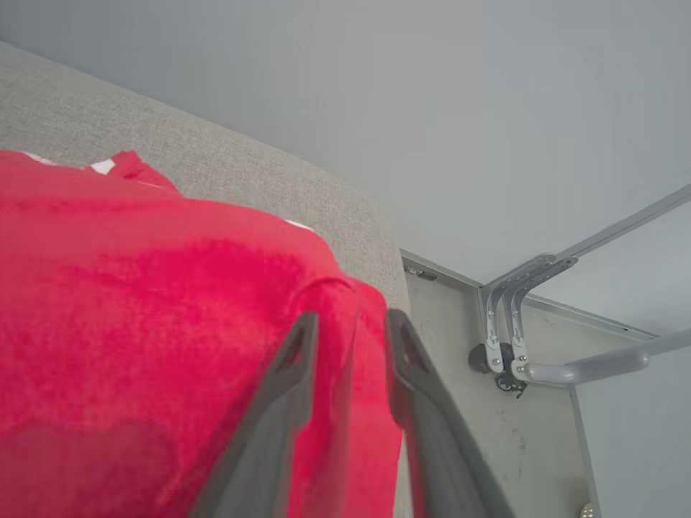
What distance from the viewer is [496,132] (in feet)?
1.828

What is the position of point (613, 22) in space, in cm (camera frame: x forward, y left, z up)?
(42.3, -31.6, 27.9)

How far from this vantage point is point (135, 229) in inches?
5.36

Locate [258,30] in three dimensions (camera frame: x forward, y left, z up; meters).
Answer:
(0.461, 0.110, 0.286)

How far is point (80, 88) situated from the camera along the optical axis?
23.8cm

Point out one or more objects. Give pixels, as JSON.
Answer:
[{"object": "folded red garment", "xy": [100, 323]}]

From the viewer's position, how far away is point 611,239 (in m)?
0.721

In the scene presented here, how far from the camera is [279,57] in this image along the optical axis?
0.487 m

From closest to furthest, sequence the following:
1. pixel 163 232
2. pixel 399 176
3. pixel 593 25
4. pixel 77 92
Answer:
pixel 163 232 → pixel 77 92 → pixel 593 25 → pixel 399 176

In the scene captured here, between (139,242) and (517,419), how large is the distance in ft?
2.917

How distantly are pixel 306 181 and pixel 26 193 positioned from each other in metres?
0.199

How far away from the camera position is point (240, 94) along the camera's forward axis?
20.92 inches

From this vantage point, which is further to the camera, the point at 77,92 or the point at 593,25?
the point at 593,25

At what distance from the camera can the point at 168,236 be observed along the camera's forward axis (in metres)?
0.139

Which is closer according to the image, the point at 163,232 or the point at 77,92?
the point at 163,232

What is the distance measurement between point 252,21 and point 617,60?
46.1 centimetres

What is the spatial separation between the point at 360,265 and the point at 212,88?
0.406 m

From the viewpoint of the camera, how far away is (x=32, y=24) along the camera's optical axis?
1.486 ft
